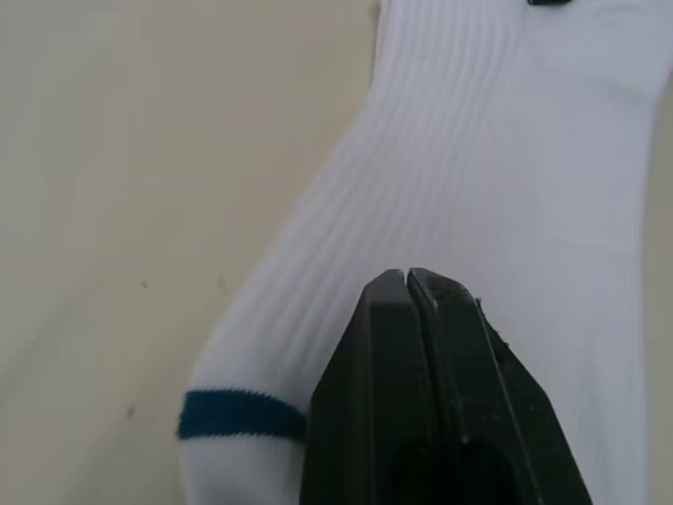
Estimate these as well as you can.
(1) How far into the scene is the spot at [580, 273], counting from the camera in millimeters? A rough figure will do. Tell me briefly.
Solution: About 110 millimetres.
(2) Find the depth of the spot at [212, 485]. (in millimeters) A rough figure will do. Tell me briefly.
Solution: 77 millimetres.
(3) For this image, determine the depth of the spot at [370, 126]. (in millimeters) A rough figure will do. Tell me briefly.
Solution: I'd estimate 129 millimetres.
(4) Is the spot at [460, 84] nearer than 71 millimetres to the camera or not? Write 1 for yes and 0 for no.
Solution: 0
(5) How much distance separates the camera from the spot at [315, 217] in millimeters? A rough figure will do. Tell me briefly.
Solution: Around 111 millimetres.
